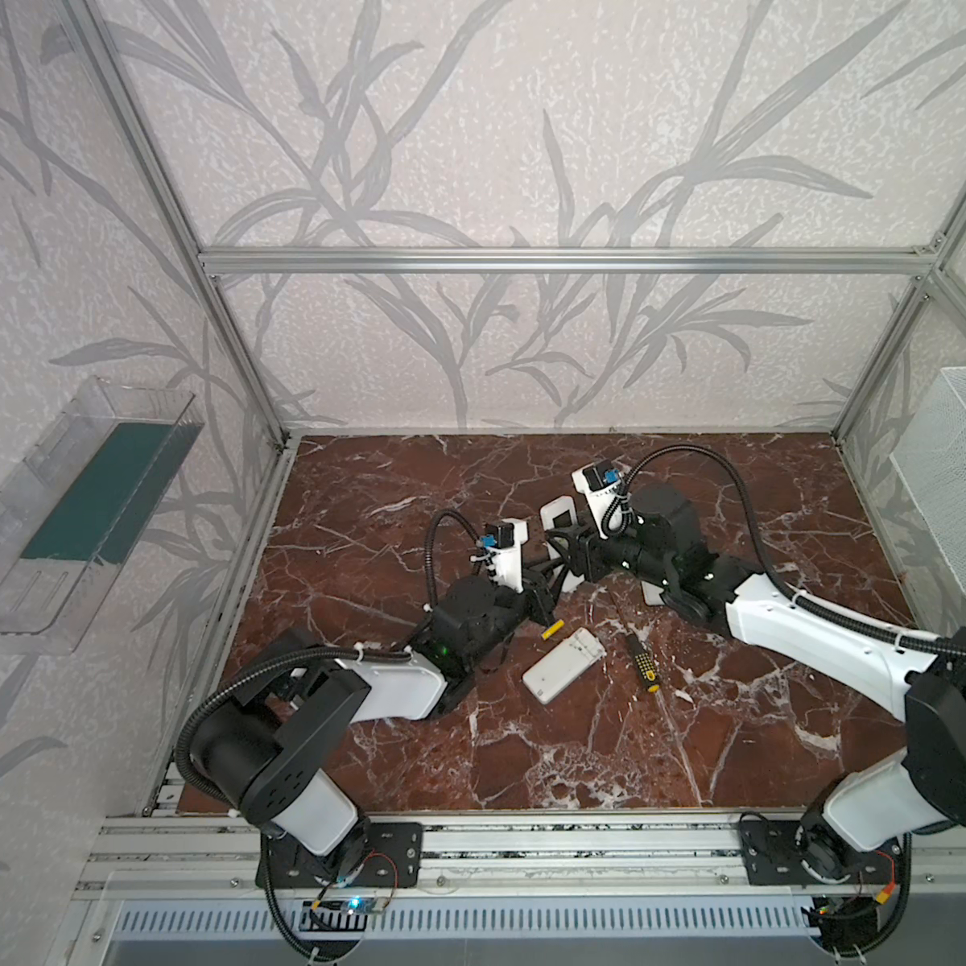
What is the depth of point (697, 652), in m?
0.94
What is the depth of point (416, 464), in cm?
120.6
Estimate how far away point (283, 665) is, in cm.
46.8
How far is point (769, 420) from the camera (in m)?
1.29
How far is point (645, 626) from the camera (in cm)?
96.9
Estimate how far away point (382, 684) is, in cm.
55.5
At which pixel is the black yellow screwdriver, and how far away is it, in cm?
(647, 668), 89.7 cm
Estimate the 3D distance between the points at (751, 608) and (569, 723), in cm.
40.4
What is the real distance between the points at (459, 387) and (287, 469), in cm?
38.9
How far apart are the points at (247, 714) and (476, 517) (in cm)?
66.2
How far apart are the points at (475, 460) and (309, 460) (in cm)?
34.1
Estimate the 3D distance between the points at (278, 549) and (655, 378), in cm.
79.1
